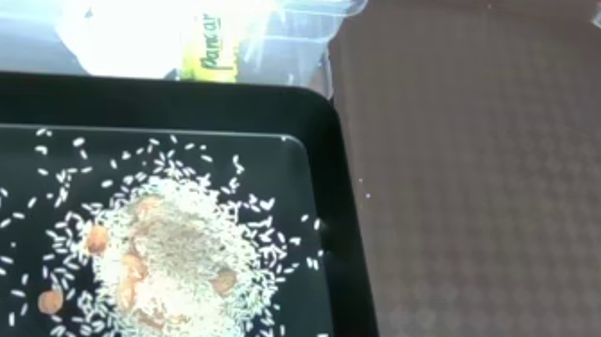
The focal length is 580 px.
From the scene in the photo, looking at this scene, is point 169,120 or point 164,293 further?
point 169,120

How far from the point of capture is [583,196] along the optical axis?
449 millimetres

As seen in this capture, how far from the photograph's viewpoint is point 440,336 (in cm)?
35.8

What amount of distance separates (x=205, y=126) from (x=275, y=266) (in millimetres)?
106

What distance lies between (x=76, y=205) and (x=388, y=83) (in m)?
0.247

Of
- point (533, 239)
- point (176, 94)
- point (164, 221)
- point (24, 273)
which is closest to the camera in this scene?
point (24, 273)

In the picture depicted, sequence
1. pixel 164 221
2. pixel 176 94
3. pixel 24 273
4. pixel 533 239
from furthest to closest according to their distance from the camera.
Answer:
pixel 533 239
pixel 176 94
pixel 164 221
pixel 24 273

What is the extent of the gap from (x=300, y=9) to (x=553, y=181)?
0.797ft

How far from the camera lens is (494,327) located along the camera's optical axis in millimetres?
371

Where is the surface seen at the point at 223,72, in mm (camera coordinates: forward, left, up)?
(382, 51, 62)

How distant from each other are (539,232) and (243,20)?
0.252 m

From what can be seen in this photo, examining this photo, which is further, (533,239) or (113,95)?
(533,239)

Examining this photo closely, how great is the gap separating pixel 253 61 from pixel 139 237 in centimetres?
13.1

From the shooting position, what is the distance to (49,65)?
0.352 m

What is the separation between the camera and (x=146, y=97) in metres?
0.365

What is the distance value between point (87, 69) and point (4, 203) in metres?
0.097

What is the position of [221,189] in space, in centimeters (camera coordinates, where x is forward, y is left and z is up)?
(37.1, 5.1, -1.3)

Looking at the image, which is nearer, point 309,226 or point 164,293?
point 164,293

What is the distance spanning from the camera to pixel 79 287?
0.313m

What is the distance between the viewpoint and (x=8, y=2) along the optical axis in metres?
0.301

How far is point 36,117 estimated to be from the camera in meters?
0.356

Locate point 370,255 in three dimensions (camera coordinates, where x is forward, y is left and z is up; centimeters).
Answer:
(37.5, -4.4, -5.6)

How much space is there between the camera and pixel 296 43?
1.182ft
